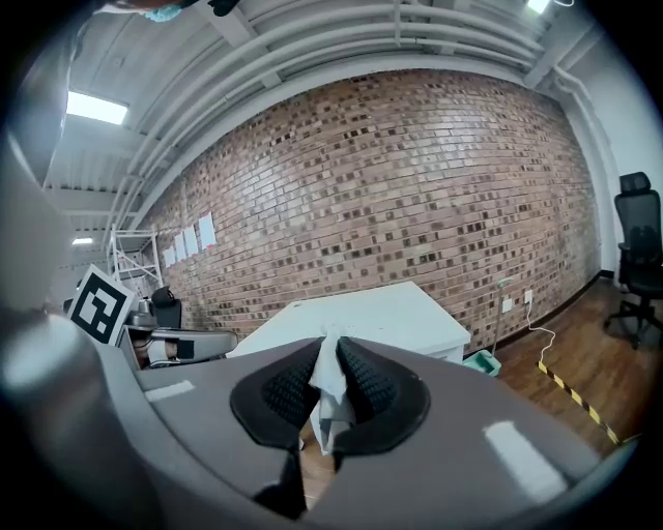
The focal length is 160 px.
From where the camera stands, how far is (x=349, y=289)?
971mm

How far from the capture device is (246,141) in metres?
1.025

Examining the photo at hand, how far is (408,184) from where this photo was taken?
0.833m

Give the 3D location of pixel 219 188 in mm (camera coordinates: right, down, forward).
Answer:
(-1002, -631, 1118)

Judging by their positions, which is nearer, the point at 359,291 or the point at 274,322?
the point at 274,322

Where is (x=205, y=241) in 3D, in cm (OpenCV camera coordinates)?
(-118.3, -17.6, 120.4)

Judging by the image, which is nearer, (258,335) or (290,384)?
(290,384)

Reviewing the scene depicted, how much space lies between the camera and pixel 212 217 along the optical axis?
3.803ft

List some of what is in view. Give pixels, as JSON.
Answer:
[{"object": "white tissue", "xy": [327, 399]}]

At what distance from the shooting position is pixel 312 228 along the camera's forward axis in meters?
0.983

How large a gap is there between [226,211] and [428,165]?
1.528 metres

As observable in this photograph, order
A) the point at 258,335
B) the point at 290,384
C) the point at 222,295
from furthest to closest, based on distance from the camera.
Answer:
the point at 222,295, the point at 258,335, the point at 290,384

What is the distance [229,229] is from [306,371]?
4.530 feet

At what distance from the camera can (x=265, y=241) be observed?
1063mm

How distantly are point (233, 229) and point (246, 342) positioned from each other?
3.040 ft

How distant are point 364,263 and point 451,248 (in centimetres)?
54.8

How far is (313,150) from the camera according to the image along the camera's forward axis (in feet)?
3.047

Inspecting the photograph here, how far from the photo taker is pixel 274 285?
3.546 ft
